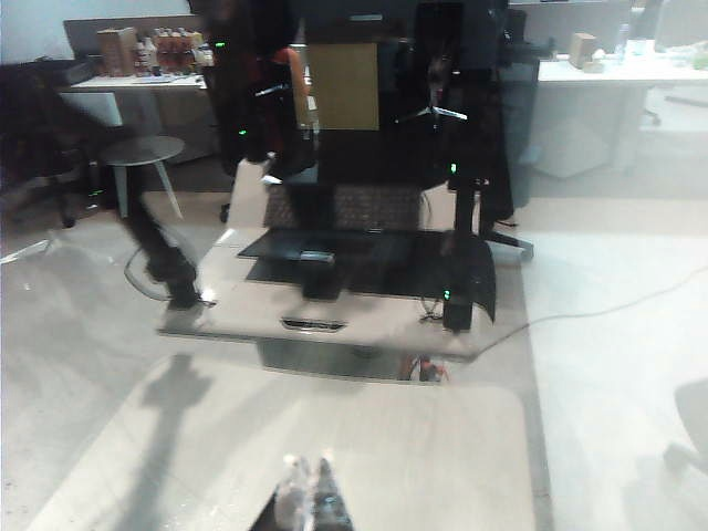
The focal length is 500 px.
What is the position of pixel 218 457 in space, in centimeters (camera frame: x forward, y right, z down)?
(83.5, -23.4, 32.0)

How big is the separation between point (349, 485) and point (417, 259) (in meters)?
0.613

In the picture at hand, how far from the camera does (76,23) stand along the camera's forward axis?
352.4 cm

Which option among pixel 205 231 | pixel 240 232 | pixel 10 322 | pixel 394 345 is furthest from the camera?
pixel 205 231

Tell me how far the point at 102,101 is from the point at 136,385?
3.446 metres

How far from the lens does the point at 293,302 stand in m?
1.149

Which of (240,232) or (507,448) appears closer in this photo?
(507,448)

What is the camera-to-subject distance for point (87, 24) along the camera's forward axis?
3547 millimetres

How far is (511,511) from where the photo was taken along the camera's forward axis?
28.95 inches

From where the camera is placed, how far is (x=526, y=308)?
2.272 m

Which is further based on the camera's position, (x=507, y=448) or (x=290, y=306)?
(x=290, y=306)

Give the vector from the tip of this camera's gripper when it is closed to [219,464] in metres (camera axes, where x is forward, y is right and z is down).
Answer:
(0.728, -0.220, 0.289)

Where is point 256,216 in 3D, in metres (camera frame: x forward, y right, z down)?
(1.459, -0.302, -0.138)

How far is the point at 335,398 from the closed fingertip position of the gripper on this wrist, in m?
0.870

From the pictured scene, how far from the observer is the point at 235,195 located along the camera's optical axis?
4.943 feet

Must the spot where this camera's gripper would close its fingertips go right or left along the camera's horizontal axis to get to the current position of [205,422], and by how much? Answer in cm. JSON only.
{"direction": "left", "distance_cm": 26.9}

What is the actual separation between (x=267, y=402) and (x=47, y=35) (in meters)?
3.748

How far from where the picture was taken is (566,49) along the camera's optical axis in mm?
3440

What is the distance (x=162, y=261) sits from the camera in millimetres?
1064

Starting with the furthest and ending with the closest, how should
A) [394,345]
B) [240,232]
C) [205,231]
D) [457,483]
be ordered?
[205,231] > [240,232] > [394,345] > [457,483]

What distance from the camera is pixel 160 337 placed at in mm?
1118

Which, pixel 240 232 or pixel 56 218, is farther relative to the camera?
pixel 56 218

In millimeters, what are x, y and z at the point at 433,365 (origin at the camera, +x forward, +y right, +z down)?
(1009, 146, 204)

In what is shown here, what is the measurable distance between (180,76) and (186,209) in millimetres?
1024

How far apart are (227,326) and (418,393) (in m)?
0.434

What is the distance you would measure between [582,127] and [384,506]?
10.368 ft

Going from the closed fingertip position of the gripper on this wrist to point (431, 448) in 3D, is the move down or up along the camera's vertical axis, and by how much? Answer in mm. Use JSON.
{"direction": "down", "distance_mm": 268}
